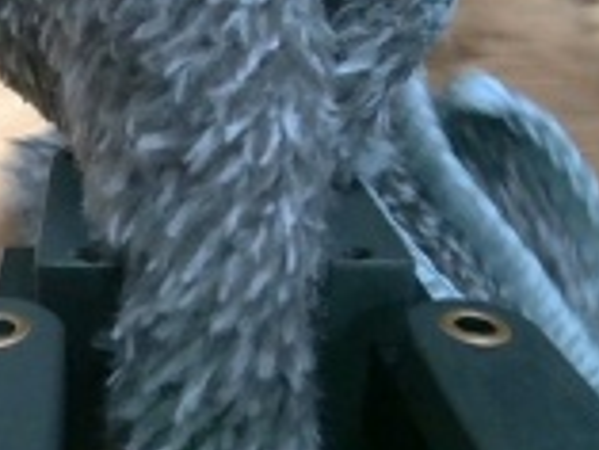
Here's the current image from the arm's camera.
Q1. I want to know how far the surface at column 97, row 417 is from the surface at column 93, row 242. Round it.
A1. They're about 2 centimetres apart.

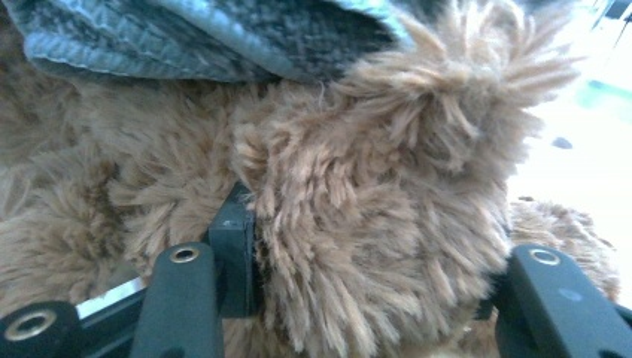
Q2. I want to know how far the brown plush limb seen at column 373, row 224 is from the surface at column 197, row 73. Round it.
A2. They're about 6 centimetres apart.

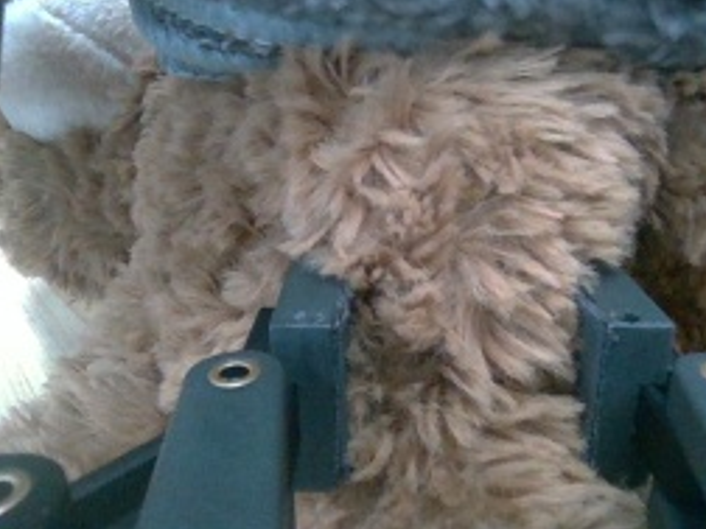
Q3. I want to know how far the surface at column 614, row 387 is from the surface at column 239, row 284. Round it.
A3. They're about 5 centimetres apart.

